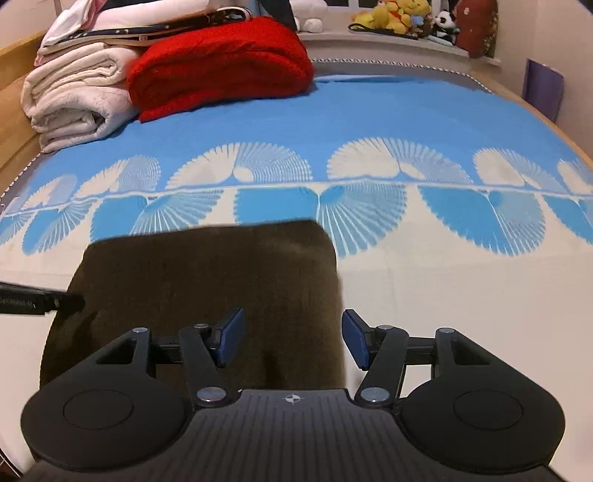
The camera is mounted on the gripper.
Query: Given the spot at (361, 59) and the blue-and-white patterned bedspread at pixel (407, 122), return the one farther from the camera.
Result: the spot at (361, 59)
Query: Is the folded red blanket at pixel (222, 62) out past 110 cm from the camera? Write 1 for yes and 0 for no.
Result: 0
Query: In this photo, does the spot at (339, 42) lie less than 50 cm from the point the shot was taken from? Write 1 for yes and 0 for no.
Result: 0
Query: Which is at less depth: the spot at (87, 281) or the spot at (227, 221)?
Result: the spot at (87, 281)
